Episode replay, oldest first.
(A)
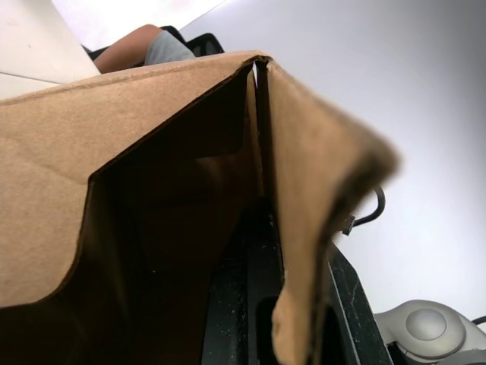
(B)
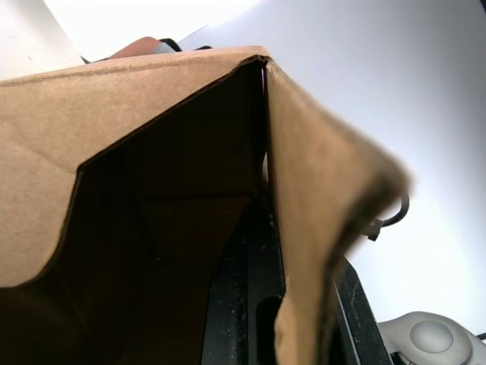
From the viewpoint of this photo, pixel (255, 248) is 69 millimeters away.
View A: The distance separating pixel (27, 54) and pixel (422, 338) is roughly 572 millimeters.
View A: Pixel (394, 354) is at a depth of 294 millimeters.
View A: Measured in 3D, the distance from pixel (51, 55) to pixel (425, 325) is 601 millimeters.
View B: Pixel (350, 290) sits 63 millimeters from the camera.
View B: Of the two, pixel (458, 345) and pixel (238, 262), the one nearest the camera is pixel (238, 262).
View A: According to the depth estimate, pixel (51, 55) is 449 millimeters from the camera.
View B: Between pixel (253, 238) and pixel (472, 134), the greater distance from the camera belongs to pixel (472, 134).
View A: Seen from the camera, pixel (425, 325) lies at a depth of 298 millimeters.
